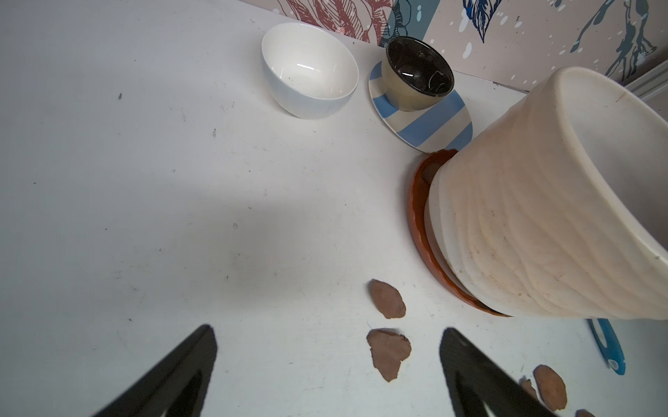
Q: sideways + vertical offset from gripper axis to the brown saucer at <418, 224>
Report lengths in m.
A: 0.111 m to the right, 0.065 m down
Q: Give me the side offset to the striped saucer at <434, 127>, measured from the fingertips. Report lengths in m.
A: 0.176 m to the right
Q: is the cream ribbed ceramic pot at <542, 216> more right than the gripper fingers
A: Yes
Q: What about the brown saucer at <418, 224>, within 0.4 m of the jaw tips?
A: Yes
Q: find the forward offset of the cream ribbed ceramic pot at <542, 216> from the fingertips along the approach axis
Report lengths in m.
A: 0.091 m
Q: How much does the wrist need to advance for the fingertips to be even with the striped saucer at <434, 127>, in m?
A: 0.342 m
